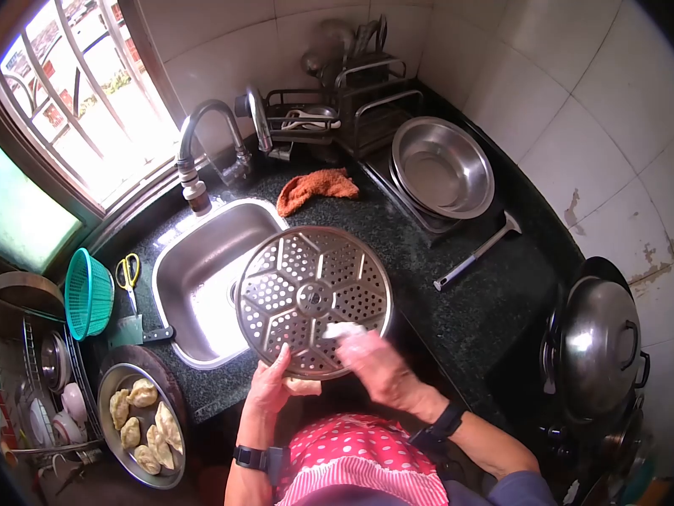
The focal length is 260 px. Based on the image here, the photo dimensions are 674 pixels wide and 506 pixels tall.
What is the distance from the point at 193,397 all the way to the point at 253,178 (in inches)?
22.56

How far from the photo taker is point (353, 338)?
40.5 cm

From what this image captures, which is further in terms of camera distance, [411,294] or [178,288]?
[178,288]

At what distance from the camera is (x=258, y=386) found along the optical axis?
351 millimetres

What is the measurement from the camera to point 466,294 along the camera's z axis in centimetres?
55.2

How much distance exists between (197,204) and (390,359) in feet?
1.415

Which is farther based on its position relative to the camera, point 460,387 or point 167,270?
point 167,270

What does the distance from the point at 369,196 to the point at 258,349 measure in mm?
445

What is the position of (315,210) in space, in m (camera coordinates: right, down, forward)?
(-0.051, -0.103, 0.622)

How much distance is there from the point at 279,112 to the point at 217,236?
387mm

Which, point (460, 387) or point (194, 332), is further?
point (194, 332)

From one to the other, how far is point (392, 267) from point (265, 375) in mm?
357

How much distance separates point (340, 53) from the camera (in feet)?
1.593

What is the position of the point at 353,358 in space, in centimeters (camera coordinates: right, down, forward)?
(2.5, 16.2, 37.7)

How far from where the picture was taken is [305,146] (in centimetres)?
68.2

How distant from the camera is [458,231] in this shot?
2.121ft

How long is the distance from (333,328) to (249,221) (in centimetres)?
42.9

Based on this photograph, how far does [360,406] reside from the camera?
91.1 centimetres

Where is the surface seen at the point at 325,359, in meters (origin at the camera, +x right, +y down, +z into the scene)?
(-0.020, 0.173, 0.400)

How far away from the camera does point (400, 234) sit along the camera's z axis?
60.2 centimetres

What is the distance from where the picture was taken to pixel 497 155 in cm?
68.0
